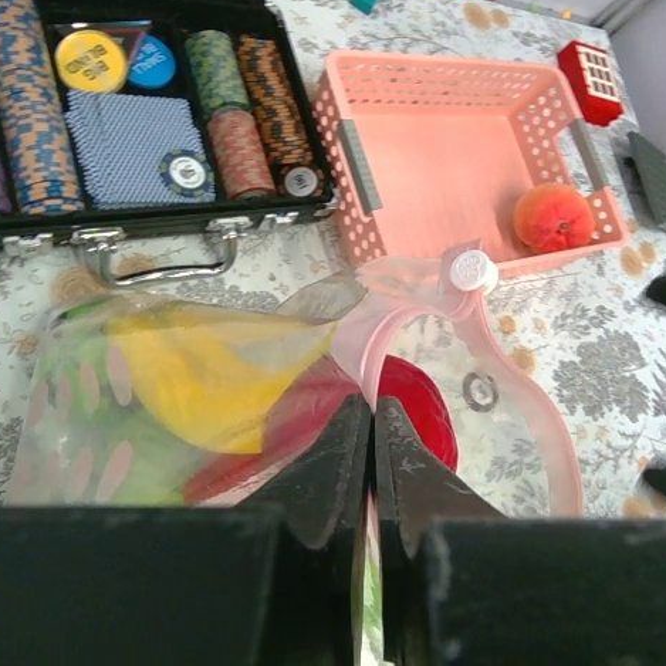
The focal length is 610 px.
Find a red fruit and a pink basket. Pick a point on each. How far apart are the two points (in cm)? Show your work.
Red fruit: at (555, 219), depth ≈ 61.3 cm
Pink basket: at (459, 119), depth ≈ 67.6 cm
Offset across the image ≈ 15.1 cm
Depth offset = 67.6 - 61.3 = 6.3 cm
Straight-line distance = √(offset across the image² + depth offset²) = √(15.1² + 6.3²) = 16.4 cm
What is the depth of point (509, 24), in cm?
78.0
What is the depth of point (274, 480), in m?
0.091
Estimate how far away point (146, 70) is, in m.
0.496
